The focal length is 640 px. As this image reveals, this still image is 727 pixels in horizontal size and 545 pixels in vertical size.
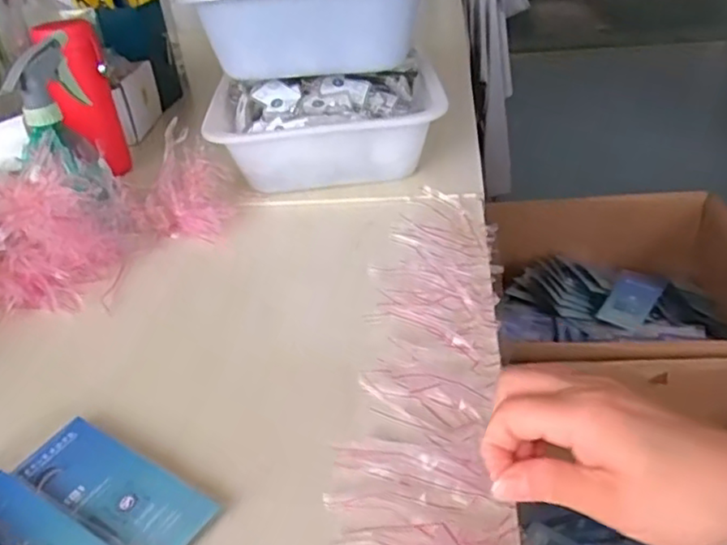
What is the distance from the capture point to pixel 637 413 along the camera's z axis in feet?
0.87

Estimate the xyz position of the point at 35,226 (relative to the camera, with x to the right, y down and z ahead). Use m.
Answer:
(-0.272, -0.038, 0.534)

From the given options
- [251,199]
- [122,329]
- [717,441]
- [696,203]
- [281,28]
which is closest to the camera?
[717,441]

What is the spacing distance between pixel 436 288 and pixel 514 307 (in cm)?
85.1

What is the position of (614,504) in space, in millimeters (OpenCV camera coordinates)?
(102, 95, 262)

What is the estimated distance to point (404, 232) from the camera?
58.1 centimetres

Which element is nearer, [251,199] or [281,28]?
[281,28]

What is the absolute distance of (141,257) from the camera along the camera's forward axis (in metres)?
0.60

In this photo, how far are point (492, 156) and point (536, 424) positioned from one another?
1.60 metres

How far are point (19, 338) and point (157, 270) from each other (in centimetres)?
12.3

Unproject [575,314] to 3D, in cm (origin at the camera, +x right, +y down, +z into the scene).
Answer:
(41.3, 8.1, 125.1)

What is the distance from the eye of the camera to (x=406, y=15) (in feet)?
2.00

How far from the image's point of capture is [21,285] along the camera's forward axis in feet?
1.73

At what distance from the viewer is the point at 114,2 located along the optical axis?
939 millimetres

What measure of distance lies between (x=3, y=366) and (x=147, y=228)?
18.0 centimetres

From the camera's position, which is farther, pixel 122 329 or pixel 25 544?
pixel 122 329

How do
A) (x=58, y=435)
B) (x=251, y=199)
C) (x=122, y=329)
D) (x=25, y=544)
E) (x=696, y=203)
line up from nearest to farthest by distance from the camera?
(x=25, y=544) → (x=58, y=435) → (x=122, y=329) → (x=251, y=199) → (x=696, y=203)

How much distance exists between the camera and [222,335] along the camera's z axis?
0.52 meters

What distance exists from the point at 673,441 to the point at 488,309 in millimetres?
233

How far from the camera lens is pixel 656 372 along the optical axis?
0.96 m

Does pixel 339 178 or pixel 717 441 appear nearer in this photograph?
pixel 717 441

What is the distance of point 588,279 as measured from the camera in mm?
1319
